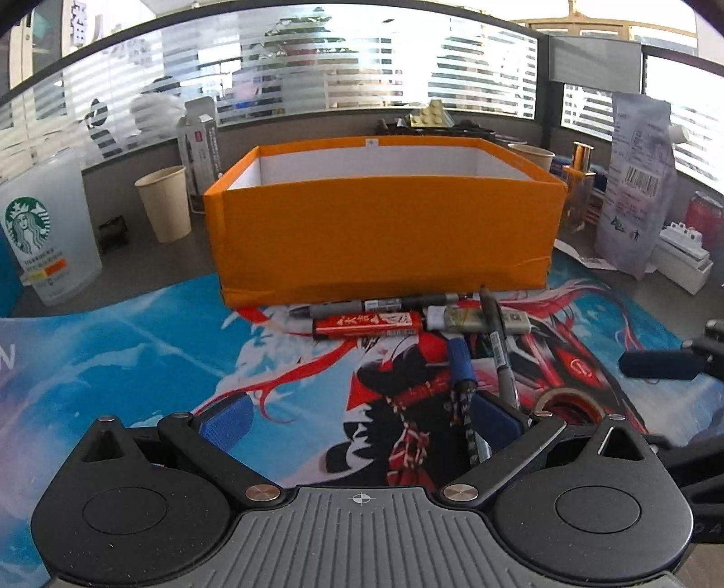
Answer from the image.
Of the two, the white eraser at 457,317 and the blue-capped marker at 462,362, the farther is the white eraser.
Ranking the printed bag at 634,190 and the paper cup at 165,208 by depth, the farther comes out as the paper cup.
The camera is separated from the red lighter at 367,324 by 238 millimeters.
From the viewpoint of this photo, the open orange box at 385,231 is 235 millimeters away.
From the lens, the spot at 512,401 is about 176 millimeters away.
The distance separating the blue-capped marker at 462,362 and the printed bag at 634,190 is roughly 300 millimeters.
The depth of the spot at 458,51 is 467 millimeters.
